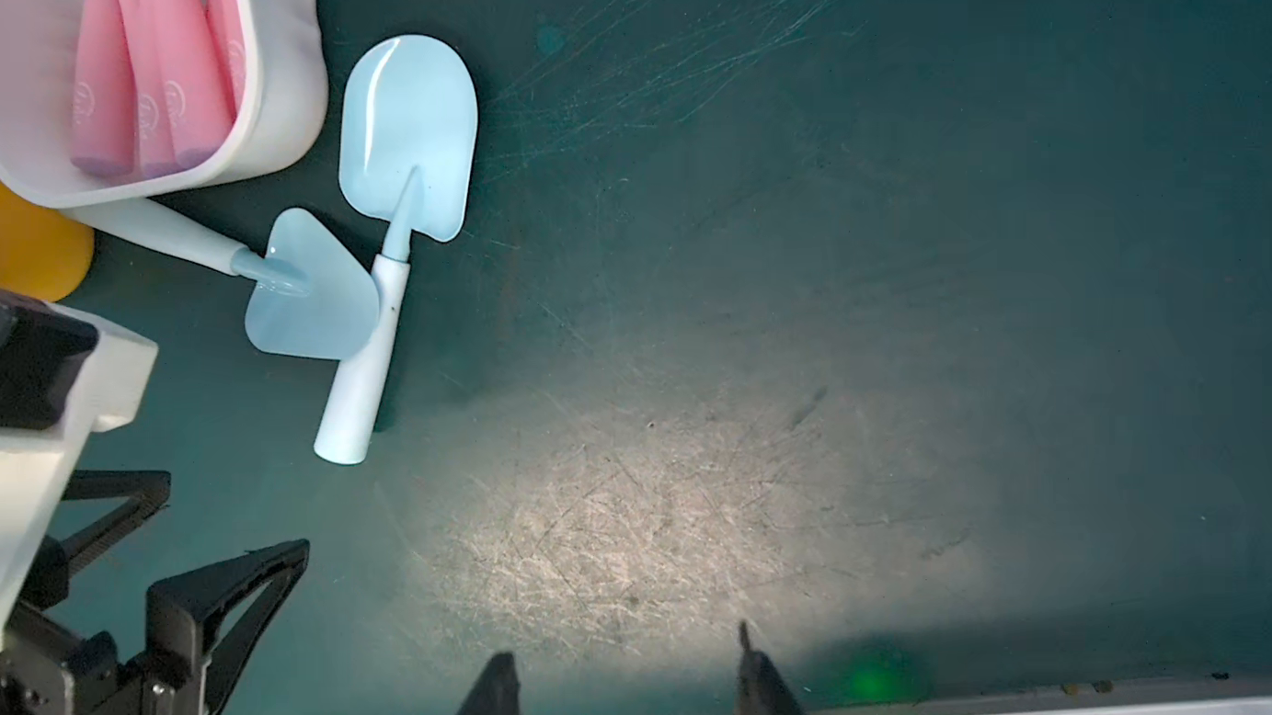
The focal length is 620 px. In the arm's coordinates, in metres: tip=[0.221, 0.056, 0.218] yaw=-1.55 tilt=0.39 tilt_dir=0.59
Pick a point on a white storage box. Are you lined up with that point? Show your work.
White storage box: at (281, 18)
Where the gripper would land: (711, 405)
Offset right in the picture ~ -0.189 m
Offset up in the picture ~ 0.161 m
Picture right, in the arm's axes = (cos(yaw), sin(yaw)) = (cos(-1.55), sin(-1.55)) = (0.021, -1.000)
Picture up, in the arm's axes = (-sin(yaw), cos(yaw)) = (1.000, 0.021)
Move = offset right * picture right + offset up * picture up = -0.189 * (0.021, -1.000) + 0.161 * (1.000, 0.021) = (0.157, 0.192) m
Goal = tip + move = (0.221, 0.056) + (0.157, 0.192) = (0.378, 0.248) m
Distance to move = sqrt(0.157**2 + 0.192**2) = 0.248 m
Lined up (within 0.02 m)? 0.248 >= 0.02, so no
